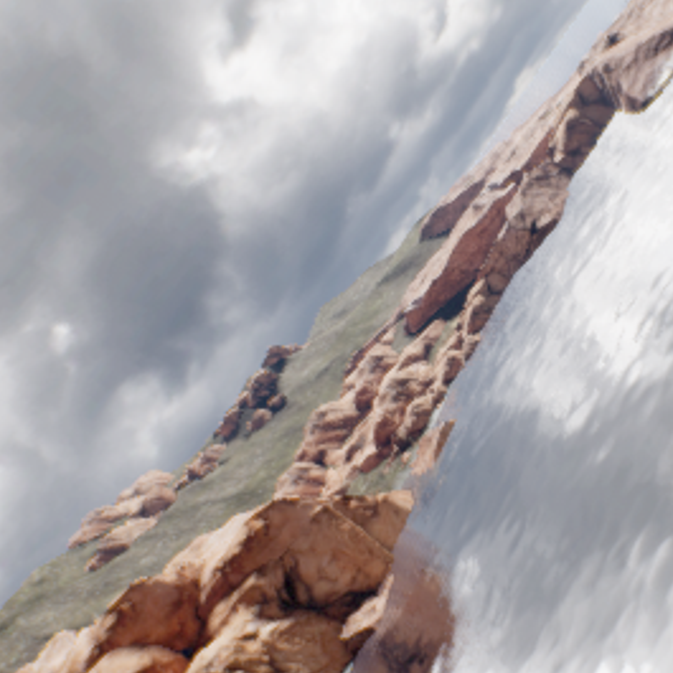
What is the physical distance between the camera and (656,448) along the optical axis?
60.4 metres

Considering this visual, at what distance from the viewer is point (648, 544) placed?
53.4m

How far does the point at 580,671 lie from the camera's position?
173ft

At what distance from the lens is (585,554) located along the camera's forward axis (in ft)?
202

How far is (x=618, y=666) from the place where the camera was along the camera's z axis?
160ft

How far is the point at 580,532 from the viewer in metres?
64.7

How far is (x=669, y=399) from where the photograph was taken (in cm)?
6311
